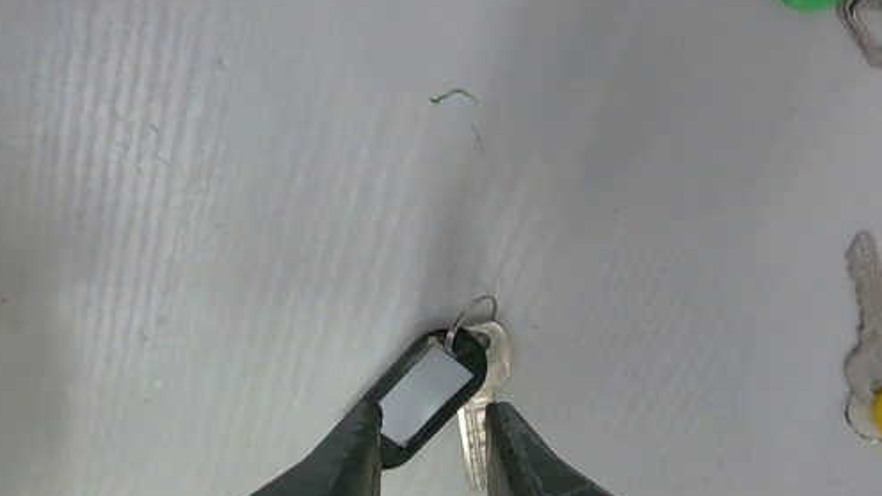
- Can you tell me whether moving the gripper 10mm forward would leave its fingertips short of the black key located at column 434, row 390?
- Yes
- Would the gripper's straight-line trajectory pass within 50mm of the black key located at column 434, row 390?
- Yes
